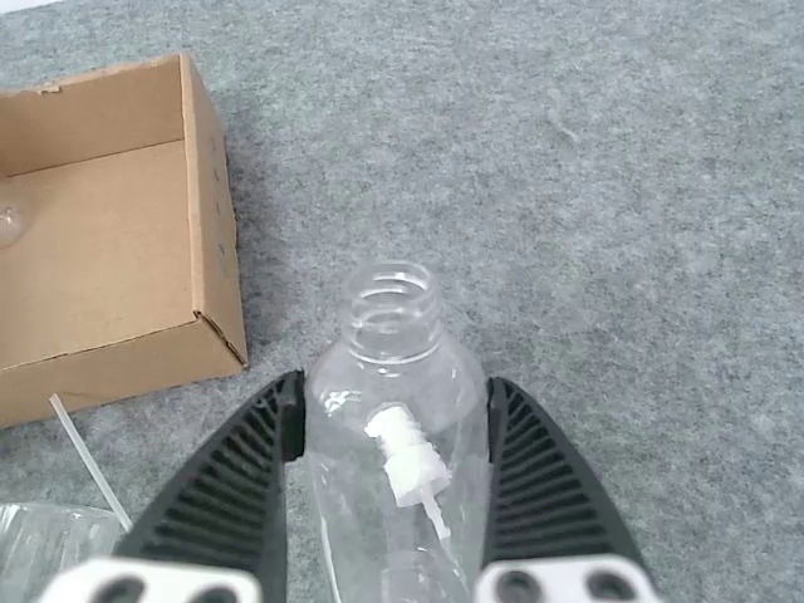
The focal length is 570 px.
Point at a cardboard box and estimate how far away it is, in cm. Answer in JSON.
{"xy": [121, 288], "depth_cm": 30.1}
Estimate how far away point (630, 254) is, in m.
0.315
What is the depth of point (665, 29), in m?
0.422
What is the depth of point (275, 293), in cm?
30.2
